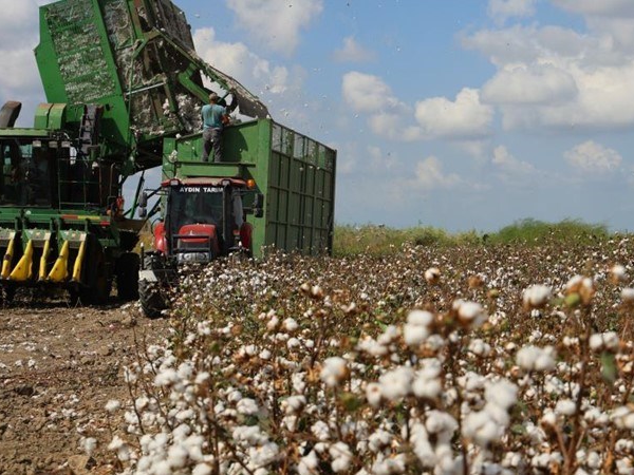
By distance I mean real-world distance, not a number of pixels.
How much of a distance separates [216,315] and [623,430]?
3.68 m

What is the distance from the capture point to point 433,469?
8.42 feet

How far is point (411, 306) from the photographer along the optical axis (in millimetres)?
6050

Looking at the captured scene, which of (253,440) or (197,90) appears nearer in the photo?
(253,440)

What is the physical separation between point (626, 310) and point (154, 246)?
40.0 ft

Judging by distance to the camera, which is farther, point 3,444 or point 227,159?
point 227,159

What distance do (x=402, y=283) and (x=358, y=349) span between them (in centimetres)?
427

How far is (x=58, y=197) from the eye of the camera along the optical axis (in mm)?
17097

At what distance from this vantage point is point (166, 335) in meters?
9.94

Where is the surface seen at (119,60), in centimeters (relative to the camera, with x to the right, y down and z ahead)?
(-333, -300, 1807)

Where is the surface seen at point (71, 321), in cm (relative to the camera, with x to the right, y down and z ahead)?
(-334, 114, 1449)

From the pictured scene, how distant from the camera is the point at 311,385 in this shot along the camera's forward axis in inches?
145

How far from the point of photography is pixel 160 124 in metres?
18.3

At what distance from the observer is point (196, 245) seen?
1412 cm

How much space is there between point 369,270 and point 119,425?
3.09m

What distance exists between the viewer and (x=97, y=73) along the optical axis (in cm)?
1821

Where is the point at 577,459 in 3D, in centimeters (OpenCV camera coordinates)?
(72, 62, 299)

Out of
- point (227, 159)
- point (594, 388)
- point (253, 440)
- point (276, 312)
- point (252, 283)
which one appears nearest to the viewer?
point (253, 440)

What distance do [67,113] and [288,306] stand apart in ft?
40.5

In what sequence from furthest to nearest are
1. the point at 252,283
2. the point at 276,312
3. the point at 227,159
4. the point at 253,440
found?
the point at 227,159 > the point at 252,283 > the point at 276,312 > the point at 253,440

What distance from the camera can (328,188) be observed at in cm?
2237

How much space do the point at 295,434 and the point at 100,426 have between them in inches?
154

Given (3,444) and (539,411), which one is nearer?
(539,411)
